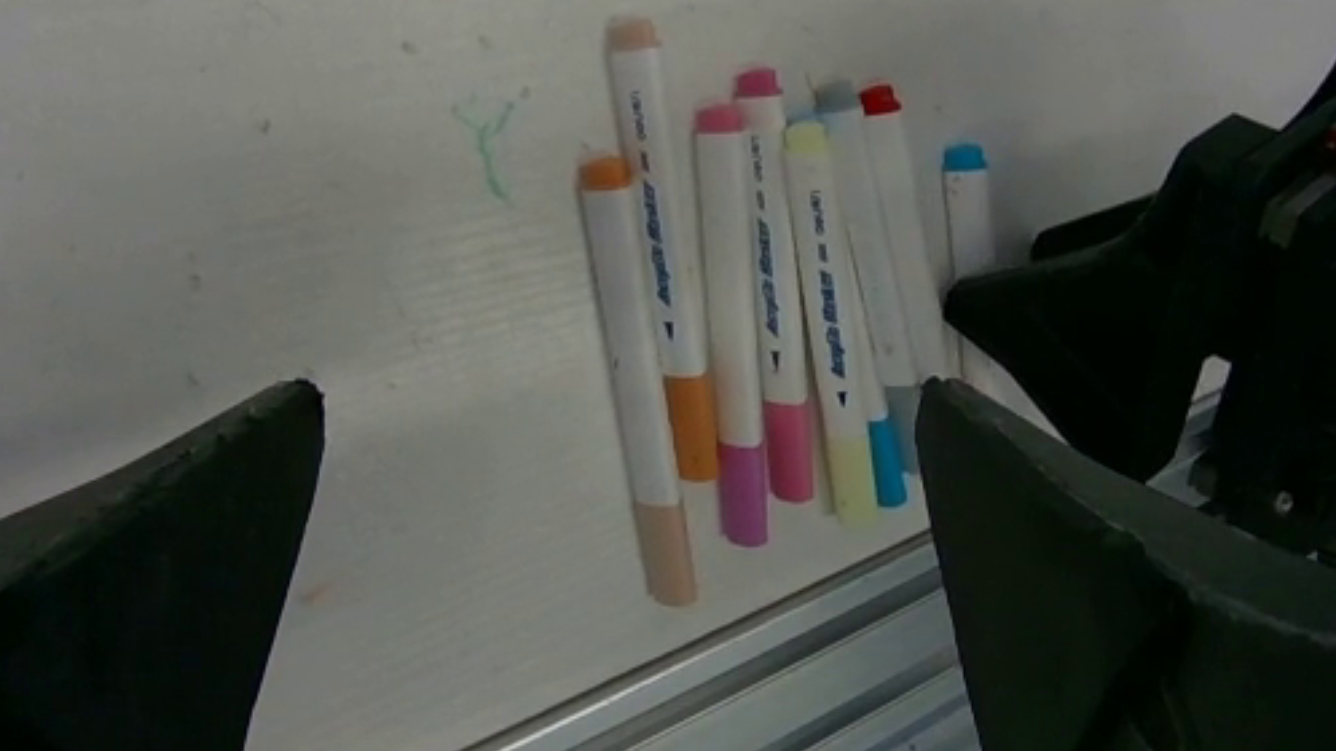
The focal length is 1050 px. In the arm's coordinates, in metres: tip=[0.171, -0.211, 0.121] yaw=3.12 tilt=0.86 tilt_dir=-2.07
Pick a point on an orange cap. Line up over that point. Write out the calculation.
Orange cap: pixel (688, 390)
Where the gripper would land: (422, 289)
Gap right in the image ≈ 0.068 m
Gap up in the image ≈ -0.030 m
Image right, in the arm's axes = (cos(yaw), sin(yaw)) = (cos(3.12), sin(3.12)) = (-1.000, 0.022)
Image up, in the arm's axes = (-sin(yaw), cos(yaw)) = (-0.022, -1.000)
Move = gap right × image right + gap up × image up = 0.068 × (-1.000, 0.022) + (-0.030) × (-0.022, -1.000) = (-0.067, 0.031) m
New position = tip + move = (0.171, -0.211) + (-0.067, 0.031) = (0.104, -0.180) m
Distance to move = √((-0.067)² + 0.031²) = 0.074 m
Lined up before moving (within 0.02 m)? 0.074 ≥ 0.02, so no
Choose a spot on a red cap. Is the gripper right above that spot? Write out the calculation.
Red cap: pixel (878, 100)
Where the gripper would land: (422, 289)
Gap right in the image ≈ 0.128 m
Gap up in the image ≈ 0.047 m
Image right, in the arm's axes = (cos(yaw), sin(yaw)) = (cos(3.12), sin(3.12)) = (-1.000, 0.022)
Image up, in the arm's axes = (-sin(yaw), cos(yaw)) = (-0.022, -1.000)
Move = gap right × image right + gap up × image up = 0.128 × (-1.000, 0.022) + 0.047 × (-0.022, -1.000) = (-0.129, -0.044) m
New position = tip + move = (0.171, -0.211) + (-0.129, -0.044) = (0.042, -0.255) m
Distance to move = √((-0.129)² + (-0.044)²) = 0.136 m
Lined up (within 0.02 m)? 0.136 ≥ 0.02, so no
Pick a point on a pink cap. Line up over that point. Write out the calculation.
Pink cap: pixel (760, 81)
Where the gripper would land: (422, 289)
Gap right in the image ≈ 0.090 m
Gap up in the image ≈ 0.051 m
Image right, in the arm's axes = (cos(yaw), sin(yaw)) = (cos(3.12), sin(3.12)) = (-1.000, 0.022)
Image up, in the arm's axes = (-sin(yaw), cos(yaw)) = (-0.022, -1.000)
Move = gap right × image right + gap up × image up = 0.090 × (-1.000, 0.022) + 0.051 × (-0.022, -1.000) = (-0.091, -0.049) m
New position = tip + move = (0.171, -0.211) + (-0.091, -0.049) = (0.080, -0.260) m
Distance to move = √((-0.091)² + (-0.049)²) = 0.103 m
Lined up before moving (within 0.02 m)? 0.103 ≥ 0.02, so no
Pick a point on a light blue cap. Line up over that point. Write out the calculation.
Light blue cap: pixel (961, 156)
Where the gripper would land: (422, 289)
Gap right in the image ≈ 0.166 m
Gap up in the image ≈ 0.031 m
Image right, in the arm's axes = (cos(yaw), sin(yaw)) = (cos(3.12), sin(3.12)) = (-1.000, 0.022)
Image up, in the arm's axes = (-sin(yaw), cos(yaw)) = (-0.022, -1.000)
Move = gap right × image right + gap up × image up = 0.166 × (-1.000, 0.022) + 0.031 × (-0.022, -1.000) = (-0.167, -0.027) m
New position = tip + move = (0.171, -0.211) + (-0.167, -0.027) = (0.004, -0.238) m
Distance to move = √((-0.167)² + (-0.027)²) = 0.169 m
Lined up before moving (within 0.02 m)? 0.169 ≥ 0.02, so no
